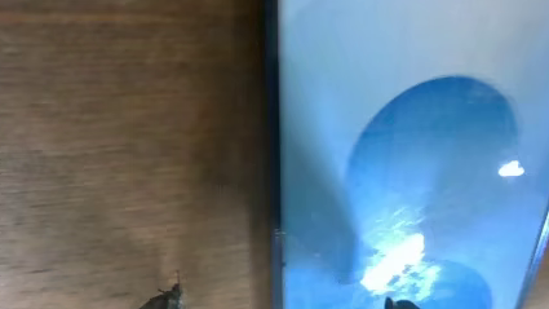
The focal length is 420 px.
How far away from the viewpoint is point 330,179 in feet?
0.29

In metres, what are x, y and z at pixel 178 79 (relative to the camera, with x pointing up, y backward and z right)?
(0.015, -0.083, -0.019)

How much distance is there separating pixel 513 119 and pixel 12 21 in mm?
101

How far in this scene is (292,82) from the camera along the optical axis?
81 millimetres

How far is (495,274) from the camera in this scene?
11.2cm

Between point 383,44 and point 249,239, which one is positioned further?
point 249,239

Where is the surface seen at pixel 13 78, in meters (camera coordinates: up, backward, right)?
(0.014, -0.077, -0.047)

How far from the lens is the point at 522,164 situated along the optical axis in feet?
0.32

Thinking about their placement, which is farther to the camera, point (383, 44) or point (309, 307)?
point (309, 307)

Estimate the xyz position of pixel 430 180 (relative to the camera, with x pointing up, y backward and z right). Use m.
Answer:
(-0.006, -0.094, 0.036)

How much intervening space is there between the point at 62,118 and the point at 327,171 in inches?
2.09

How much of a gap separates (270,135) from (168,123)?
0.070 ft

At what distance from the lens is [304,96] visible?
0.08 metres

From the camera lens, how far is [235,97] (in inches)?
3.43

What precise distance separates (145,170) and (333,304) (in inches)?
2.25

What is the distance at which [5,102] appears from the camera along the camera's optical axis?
3.09 inches

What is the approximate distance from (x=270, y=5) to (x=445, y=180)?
54mm

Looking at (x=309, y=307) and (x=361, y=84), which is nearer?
(x=361, y=84)

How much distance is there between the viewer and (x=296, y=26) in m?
0.08

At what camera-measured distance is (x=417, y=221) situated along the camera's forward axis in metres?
0.10

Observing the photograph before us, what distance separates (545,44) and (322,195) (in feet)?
0.19
